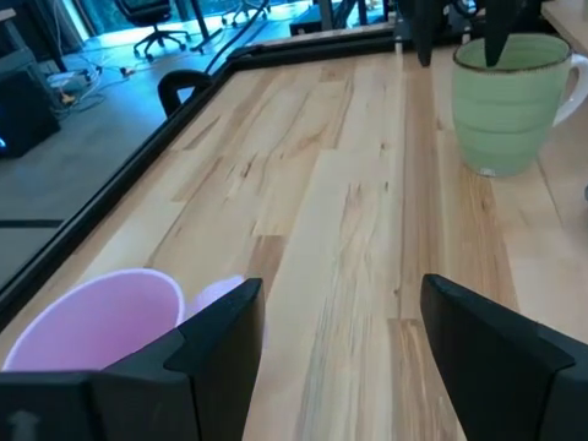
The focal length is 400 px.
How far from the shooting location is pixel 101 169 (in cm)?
248.3

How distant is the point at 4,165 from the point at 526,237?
3.416 meters

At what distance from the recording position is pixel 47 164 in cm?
272.2

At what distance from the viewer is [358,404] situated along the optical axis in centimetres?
22.8

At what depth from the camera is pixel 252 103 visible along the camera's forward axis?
24.87 inches

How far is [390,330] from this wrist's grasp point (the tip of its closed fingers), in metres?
0.170

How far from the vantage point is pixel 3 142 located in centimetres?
279.6

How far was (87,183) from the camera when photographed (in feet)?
7.822

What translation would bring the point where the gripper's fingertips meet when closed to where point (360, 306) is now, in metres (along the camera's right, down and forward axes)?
(0.035, 0.042, 0.174)

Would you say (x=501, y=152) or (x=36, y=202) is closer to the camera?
(x=501, y=152)

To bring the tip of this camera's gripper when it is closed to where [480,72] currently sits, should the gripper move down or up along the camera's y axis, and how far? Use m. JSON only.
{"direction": "up", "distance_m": 0.134}

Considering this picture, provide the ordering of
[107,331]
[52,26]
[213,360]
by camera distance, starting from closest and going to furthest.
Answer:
[213,360] → [107,331] → [52,26]

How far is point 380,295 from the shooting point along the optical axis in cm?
28.6

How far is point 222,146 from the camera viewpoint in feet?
1.738

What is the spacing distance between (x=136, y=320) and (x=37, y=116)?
11.189 ft

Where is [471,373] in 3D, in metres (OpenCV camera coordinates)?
(0.036, 0.031, 0.079)

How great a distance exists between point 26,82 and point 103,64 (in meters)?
1.606

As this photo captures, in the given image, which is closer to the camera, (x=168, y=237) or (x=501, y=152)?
(x=501, y=152)

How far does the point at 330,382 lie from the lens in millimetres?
243

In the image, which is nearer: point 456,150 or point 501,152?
point 501,152

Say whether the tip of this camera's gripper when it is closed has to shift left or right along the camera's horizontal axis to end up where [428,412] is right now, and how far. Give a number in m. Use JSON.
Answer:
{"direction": "right", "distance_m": 0.062}

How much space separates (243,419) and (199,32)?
205.38 inches

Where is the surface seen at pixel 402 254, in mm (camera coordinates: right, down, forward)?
(87, 27, 314)

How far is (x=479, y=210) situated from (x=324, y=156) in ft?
0.610

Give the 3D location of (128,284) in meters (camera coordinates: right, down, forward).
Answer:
(-0.091, 0.035, 0.219)

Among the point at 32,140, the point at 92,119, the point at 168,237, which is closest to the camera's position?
the point at 168,237

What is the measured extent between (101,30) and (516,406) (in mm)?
5892
